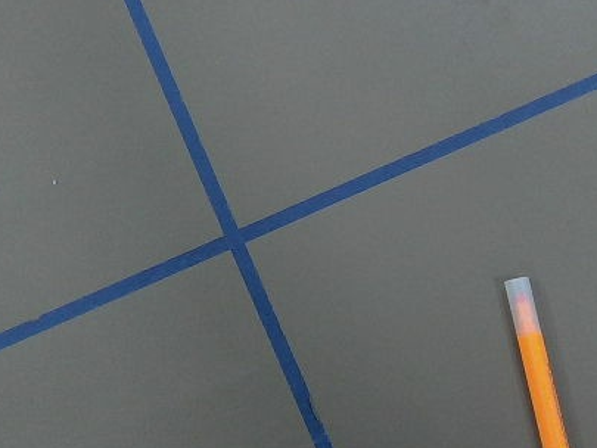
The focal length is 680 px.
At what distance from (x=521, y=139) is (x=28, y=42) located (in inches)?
13.28

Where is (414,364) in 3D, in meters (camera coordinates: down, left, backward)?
(0.089, -0.073, -0.424)

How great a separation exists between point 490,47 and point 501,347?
20.2 cm

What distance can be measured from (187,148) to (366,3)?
157 mm

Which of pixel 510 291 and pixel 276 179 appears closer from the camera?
pixel 510 291

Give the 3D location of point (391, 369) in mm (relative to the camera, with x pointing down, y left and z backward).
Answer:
(92, -58, -425)

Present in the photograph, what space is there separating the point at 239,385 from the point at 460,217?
178 millimetres

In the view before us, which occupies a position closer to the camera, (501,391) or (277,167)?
(501,391)

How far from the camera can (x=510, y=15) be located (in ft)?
1.52

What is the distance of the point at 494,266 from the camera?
43.3 centimetres

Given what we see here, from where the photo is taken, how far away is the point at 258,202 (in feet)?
1.48

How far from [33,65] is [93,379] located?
213 millimetres

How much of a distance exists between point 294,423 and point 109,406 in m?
0.12

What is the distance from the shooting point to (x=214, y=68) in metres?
0.47

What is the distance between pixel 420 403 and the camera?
420mm

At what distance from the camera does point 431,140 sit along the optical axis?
0.45 m

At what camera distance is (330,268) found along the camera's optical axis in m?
0.44

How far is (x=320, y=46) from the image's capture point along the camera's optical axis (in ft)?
1.54

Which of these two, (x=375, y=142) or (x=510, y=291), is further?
(x=375, y=142)

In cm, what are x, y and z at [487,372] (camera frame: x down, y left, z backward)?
(9.3, -11.9, -42.0)

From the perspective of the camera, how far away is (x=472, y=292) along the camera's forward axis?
0.43m
